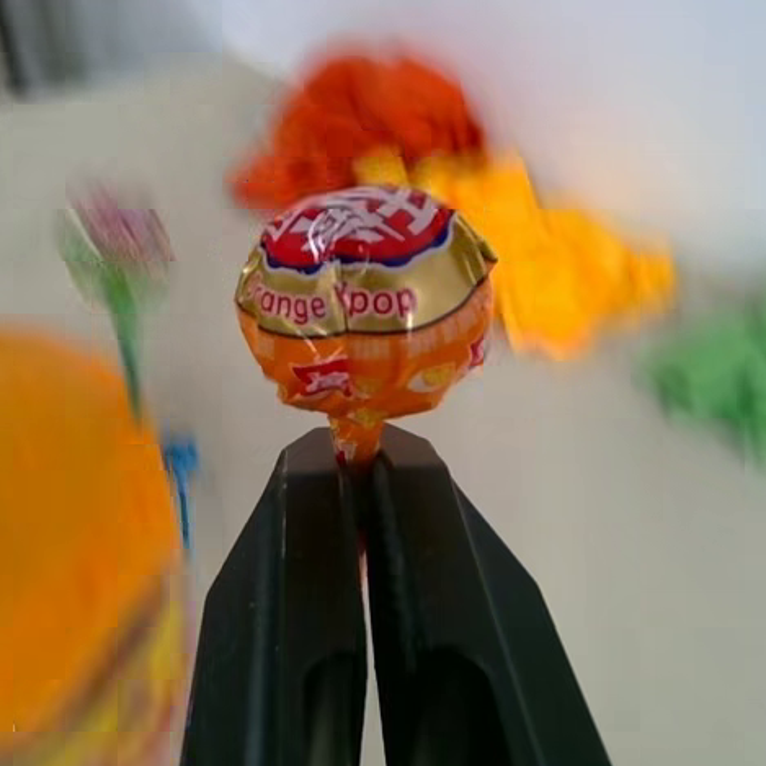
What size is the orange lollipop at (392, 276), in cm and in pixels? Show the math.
Actual size: about 3.1 cm
Endpoints: (278, 383), (458, 215)
Size in the image = sqrt((458 - 278)^2 + (383 - 215)^2) = 246 px
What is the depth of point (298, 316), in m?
0.076
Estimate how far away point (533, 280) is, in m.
0.548
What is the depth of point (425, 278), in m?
0.075
